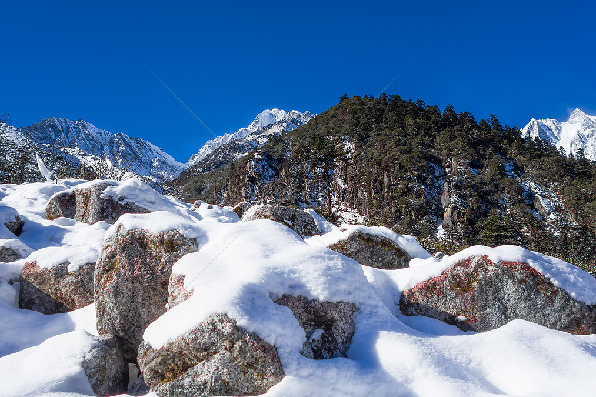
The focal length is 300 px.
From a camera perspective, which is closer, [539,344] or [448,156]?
[539,344]

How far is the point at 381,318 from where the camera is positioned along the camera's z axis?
5.33 metres

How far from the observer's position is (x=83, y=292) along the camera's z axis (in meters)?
6.84

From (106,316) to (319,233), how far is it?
835cm

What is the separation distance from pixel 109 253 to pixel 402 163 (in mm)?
68093

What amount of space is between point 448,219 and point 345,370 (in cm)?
6057

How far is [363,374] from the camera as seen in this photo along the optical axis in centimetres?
409

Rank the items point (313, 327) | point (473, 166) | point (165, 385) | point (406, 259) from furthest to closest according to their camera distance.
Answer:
point (473, 166)
point (406, 259)
point (313, 327)
point (165, 385)

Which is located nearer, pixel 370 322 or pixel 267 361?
pixel 267 361

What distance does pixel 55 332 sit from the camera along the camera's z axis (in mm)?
5975

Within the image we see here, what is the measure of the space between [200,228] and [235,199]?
221 feet

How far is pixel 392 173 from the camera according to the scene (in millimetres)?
68695

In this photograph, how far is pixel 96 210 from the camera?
1274cm

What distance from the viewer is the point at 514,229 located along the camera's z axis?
125ft

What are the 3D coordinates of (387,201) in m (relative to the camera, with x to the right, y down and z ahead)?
(18.84, 0.63, 66.09)

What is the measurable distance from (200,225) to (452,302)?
571 centimetres

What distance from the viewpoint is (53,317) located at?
21.0 ft

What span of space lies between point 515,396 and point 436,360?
2.93ft

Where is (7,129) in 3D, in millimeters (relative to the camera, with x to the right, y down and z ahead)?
(-37452, -8854, 36151)

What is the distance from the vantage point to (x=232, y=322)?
3934 millimetres

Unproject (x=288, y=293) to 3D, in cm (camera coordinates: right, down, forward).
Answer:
(-17, 156, 499)

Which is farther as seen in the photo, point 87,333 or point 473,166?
point 473,166

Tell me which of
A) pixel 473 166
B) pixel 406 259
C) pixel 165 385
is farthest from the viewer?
pixel 473 166
